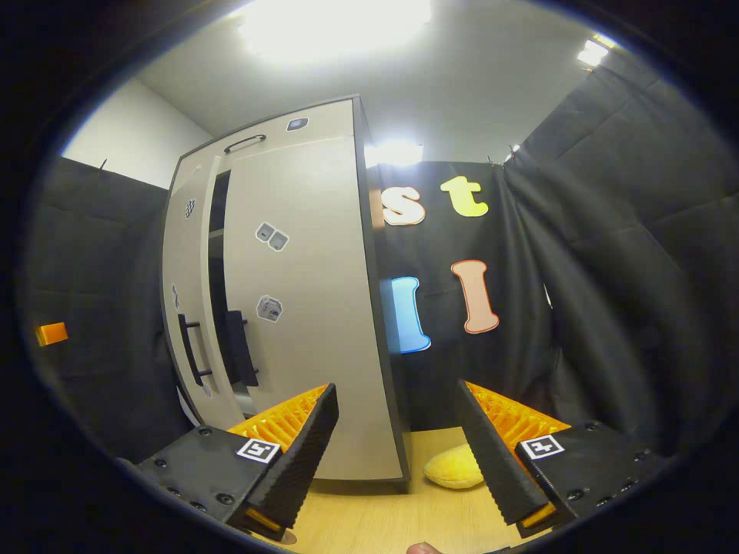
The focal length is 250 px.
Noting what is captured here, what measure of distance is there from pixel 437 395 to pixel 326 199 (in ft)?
2.541

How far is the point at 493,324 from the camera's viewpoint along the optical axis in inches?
30.63

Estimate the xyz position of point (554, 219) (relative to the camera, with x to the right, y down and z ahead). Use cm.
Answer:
(66.5, -24.6, 68.5)

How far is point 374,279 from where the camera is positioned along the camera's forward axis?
35.7cm

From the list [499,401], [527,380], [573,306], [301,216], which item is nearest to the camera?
[499,401]

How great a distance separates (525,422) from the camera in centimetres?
7.5

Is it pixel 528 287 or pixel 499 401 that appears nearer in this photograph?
pixel 499 401

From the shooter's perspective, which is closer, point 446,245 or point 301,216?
point 301,216

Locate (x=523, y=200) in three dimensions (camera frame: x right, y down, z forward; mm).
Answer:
(666, -393, 880)

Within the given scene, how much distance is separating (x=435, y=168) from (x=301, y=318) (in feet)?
3.593

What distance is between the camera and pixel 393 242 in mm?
910

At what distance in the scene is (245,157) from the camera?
0.394m

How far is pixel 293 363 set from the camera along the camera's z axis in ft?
1.168

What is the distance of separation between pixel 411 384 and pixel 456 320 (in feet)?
0.969

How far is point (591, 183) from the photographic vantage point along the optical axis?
46.3 cm

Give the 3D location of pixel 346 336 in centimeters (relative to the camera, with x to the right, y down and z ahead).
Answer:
(-3.5, 10.0, 35.2)

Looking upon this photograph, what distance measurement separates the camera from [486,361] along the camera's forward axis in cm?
75.5

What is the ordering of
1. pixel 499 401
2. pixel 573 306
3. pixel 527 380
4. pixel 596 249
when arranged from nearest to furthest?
pixel 499 401, pixel 596 249, pixel 573 306, pixel 527 380

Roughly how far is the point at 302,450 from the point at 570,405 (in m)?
0.970

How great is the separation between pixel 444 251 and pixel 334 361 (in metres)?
0.679

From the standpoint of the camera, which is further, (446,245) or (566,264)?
(446,245)

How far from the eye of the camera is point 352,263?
359 millimetres

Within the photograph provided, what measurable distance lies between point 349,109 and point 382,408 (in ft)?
2.080
